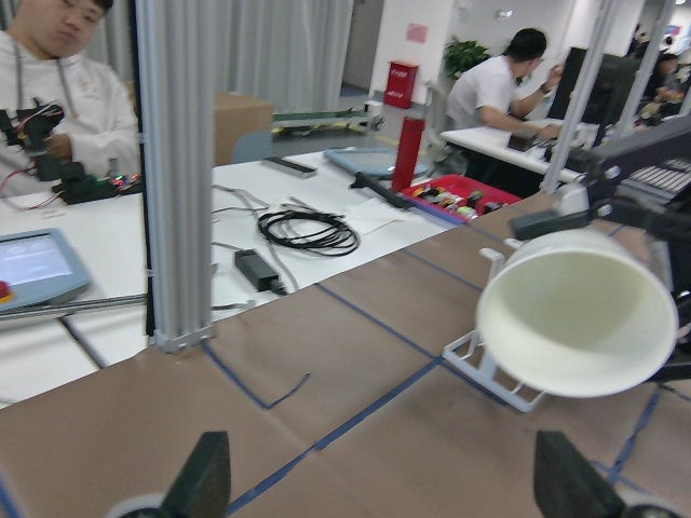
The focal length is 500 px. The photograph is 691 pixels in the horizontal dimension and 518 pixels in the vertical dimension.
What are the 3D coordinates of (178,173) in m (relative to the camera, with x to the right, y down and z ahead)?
(-0.170, -0.089, 0.504)

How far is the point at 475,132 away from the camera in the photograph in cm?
242.7

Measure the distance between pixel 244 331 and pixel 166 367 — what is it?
0.12 meters

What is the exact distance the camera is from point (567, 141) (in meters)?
1.37

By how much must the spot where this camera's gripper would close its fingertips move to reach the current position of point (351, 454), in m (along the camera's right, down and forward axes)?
(-0.009, 0.148, 0.370)

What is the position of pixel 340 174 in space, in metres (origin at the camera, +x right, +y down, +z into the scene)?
(-0.023, -0.267, 1.535)

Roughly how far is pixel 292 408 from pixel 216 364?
11.3cm

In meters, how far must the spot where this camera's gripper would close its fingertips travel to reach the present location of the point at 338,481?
0.38

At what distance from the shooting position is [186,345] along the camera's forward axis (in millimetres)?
612

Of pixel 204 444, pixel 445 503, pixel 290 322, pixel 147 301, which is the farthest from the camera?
pixel 290 322

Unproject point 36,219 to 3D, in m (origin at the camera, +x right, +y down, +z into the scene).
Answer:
(-0.623, -0.083, 0.998)

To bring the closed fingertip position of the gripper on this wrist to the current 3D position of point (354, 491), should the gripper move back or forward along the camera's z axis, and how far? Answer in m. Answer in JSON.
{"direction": "forward", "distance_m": 0.331}

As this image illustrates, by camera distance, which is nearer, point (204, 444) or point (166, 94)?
point (204, 444)

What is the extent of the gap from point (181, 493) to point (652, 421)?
715 millimetres

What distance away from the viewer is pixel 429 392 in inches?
24.93

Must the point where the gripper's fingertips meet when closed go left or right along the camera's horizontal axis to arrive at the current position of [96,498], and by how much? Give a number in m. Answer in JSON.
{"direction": "left", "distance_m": 0.236}

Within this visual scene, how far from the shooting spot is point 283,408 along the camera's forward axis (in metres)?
0.57

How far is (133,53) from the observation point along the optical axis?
45.3cm

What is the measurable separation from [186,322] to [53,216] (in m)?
0.61

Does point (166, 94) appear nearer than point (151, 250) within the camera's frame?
Yes

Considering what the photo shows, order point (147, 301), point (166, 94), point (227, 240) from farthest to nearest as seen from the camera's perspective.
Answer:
point (227, 240)
point (147, 301)
point (166, 94)

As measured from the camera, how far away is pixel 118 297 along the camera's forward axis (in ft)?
2.69

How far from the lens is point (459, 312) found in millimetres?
811

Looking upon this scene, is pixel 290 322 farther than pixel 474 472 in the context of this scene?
Yes

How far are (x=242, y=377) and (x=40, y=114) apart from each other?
0.83m

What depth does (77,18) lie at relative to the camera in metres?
1.28

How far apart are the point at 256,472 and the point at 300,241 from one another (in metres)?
0.65
